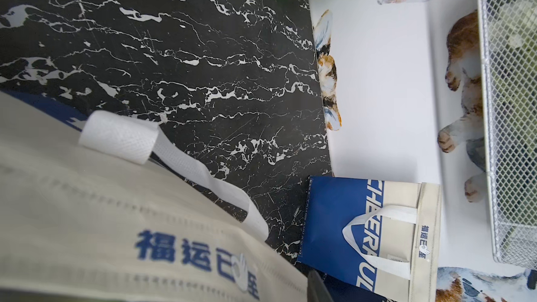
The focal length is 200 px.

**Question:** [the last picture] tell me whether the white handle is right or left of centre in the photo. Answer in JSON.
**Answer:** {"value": "right"}

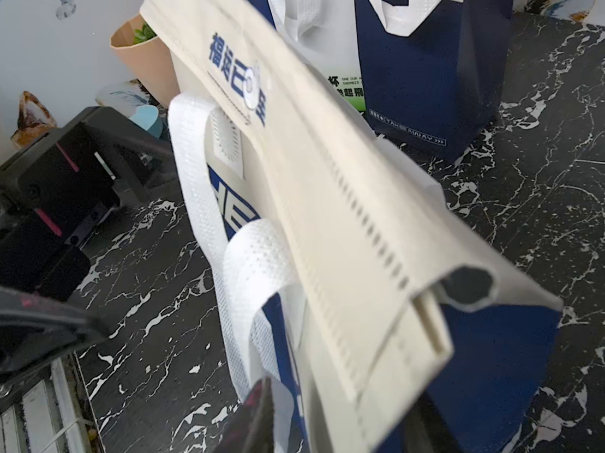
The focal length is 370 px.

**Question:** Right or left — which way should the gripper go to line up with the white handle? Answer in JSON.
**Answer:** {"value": "right"}

